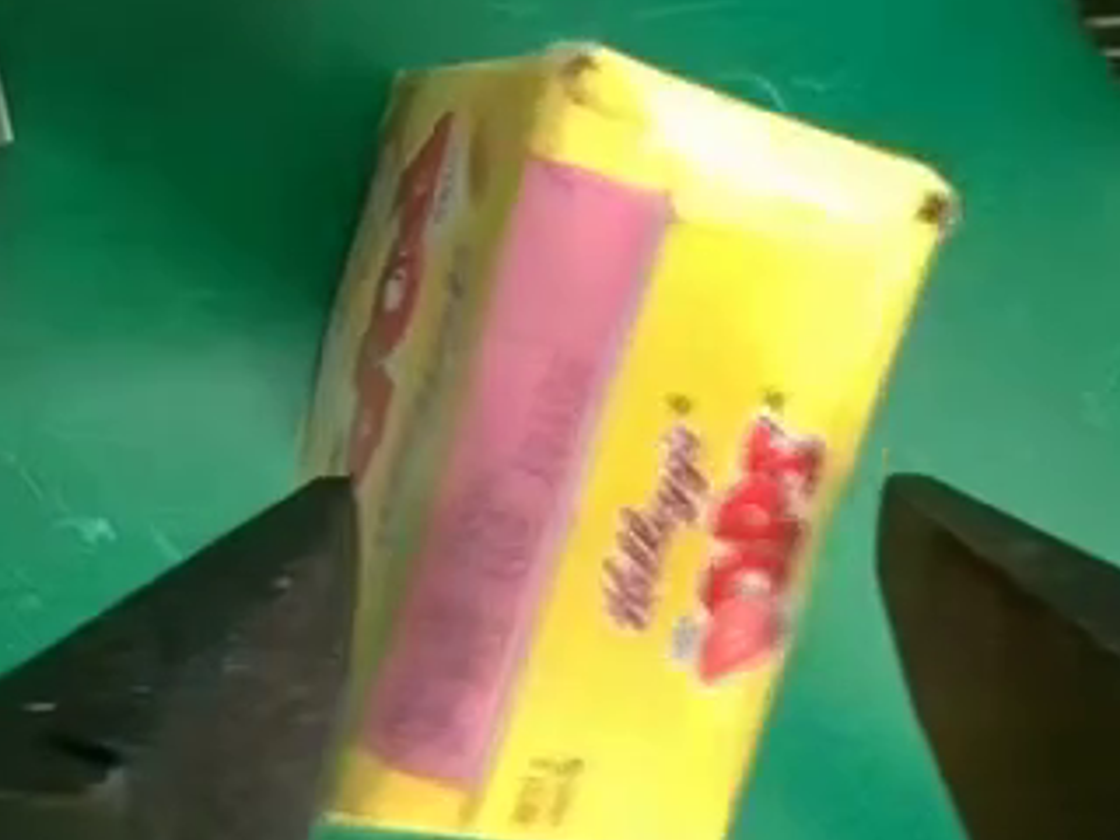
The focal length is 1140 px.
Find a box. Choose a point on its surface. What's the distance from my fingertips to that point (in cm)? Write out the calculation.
Where the fingertips would meet: pixel (651, 540), depth ~ 10.9 cm
Box: pixel (628, 295), depth ~ 9.4 cm
Forward = object depth - fingertip depth = 9.4 - 10.9 = -1.5 cm
Right of the fingertips ~ -0.3 cm
Down from the fingertips ~ -2.3 cm
Distance = sqrt(forward**2 + right**2 + down**2) = sqrt((-1.5)**2 + (-0.3)**2 + (-2.3)**2) = 2.8 cm
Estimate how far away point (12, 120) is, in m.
0.19
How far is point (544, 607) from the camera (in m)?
0.10
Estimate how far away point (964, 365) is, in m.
0.24
